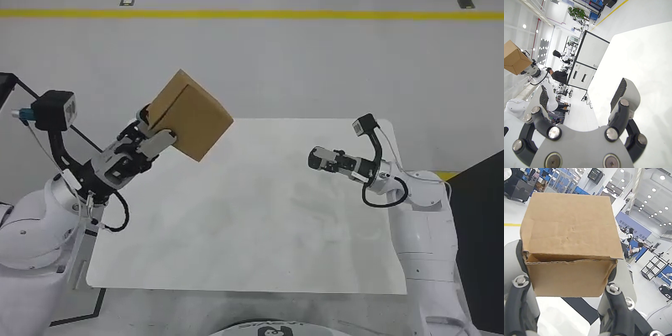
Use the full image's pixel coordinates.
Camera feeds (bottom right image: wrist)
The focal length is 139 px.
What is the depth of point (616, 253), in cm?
9.8
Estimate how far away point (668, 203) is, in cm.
723.7
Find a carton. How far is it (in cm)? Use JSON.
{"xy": [569, 238], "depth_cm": 10.3}
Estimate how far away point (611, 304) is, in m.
0.084
